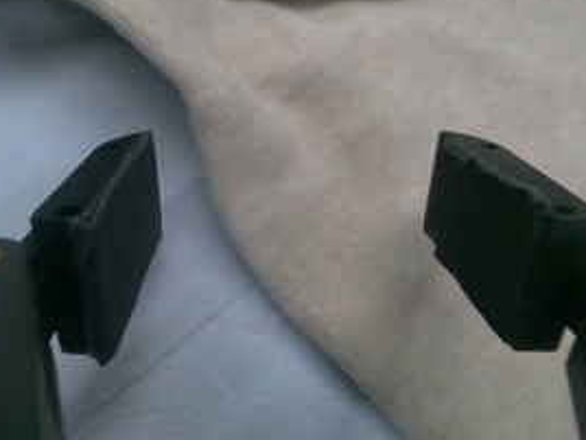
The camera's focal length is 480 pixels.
Please tell me the depth of the surface at (197, 178) as seen from the camera. Roughly is fine.
=> 118 mm
Please tell me the depth of the surface at (90, 375) as seen from the camera. Roughly is fine.
=> 99 mm
Please tell me the depth of the surface at (547, 134) as seen from the camera. Roughly is fine.
=> 134 mm
Please tell me the depth of the surface at (176, 414) as seen from the camera. Roughly is fine.
=> 100 mm
Please tell me the depth of the surface at (108, 417) as seen from the camera. Roughly is fine.
=> 97 mm
Please tell me the depth of the surface at (217, 300) as seen from the camera. Roughly is fine.
=> 109 mm
Tell me how far into the scene the surface at (84, 371) sits, measured from the camera. Roughly is fine.
=> 99 mm
